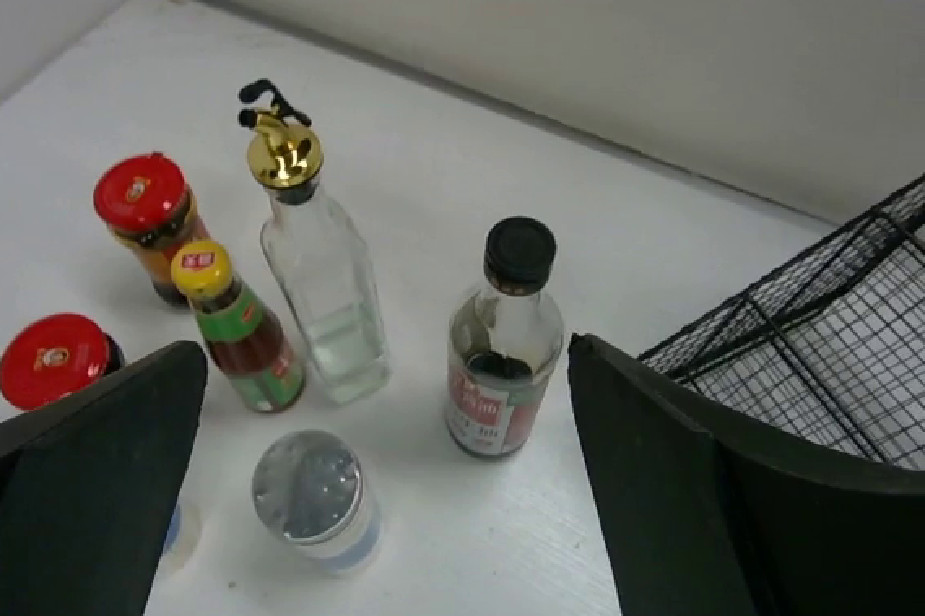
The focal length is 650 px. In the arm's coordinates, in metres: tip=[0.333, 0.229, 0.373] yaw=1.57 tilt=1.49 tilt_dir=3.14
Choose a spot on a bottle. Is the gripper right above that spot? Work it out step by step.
Bottle: at (316, 254)
Going straight down, the gripper lands at: (427, 590)
Error right in the picture ≈ -0.050 m
Error up in the picture ≈ 0.135 m
Picture right, in the arm's axes = (cos(yaw), sin(yaw)) = (cos(1.57), sin(1.57)) = (0.001, 1.000)
Picture up, in the arm's axes = (-sin(yaw), cos(yaw)) = (-1.000, 0.001)
Move = error right × picture right + error up × picture up = -0.050 × (0.001, 1.000) + 0.135 × (-1.000, 0.001) = (-0.135, -0.050) m
New position = tip + move = (0.333, 0.229) + (-0.135, -0.050) = (0.198, 0.179) m
Distance to move = √((-0.135)² + (-0.050)²) = 0.144 m
Lined up (within 0.02 m)? 0.144 ≥ 0.02, so no
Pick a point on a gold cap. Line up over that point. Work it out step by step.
Gold cap: at (283, 156)
Going straight down, the gripper lands at: (427, 590)
Error right in the picture ≈ -0.054 m
Error up in the picture ≈ 0.141 m
Picture right, in the arm's axes = (cos(yaw), sin(yaw)) = (cos(1.57), sin(1.57)) = (0.001, 1.000)
Picture up, in the arm's axes = (-sin(yaw), cos(yaw)) = (-1.000, 0.001)
Move = error right × picture right + error up × picture up = -0.054 × (0.001, 1.000) + 0.141 × (-1.000, 0.001) = (-0.141, -0.054) m
New position = tip + move = (0.333, 0.229) + (-0.141, -0.054) = (0.192, 0.175) m
Distance to move = √((-0.141)² + (-0.054)²) = 0.151 m
Lined up before moving (within 0.02 m)? 0.151 ≥ 0.02, so no
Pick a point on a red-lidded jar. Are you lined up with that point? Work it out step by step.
Red-lidded jar: at (142, 197)
Going straight down, the gripper lands at: (427, 590)
Error right in the picture ≈ -0.189 m
Error up in the picture ≈ 0.232 m
Picture right, in the arm's axes = (cos(yaw), sin(yaw)) = (cos(1.57), sin(1.57)) = (0.001, 1.000)
Picture up, in the arm's axes = (-sin(yaw), cos(yaw)) = (-1.000, 0.001)
Move = error right × picture right + error up × picture up = -0.189 × (0.001, 1.000) + 0.232 × (-1.000, 0.001) = (-0.232, -0.189) m
New position = tip + move = (0.333, 0.229) + (-0.232, -0.189) = (0.101, 0.040) m
Distance to move = √((-0.232)² + (-0.189)²) = 0.299 m
Lined up (within 0.02 m)? 0.299 ≥ 0.02, so no
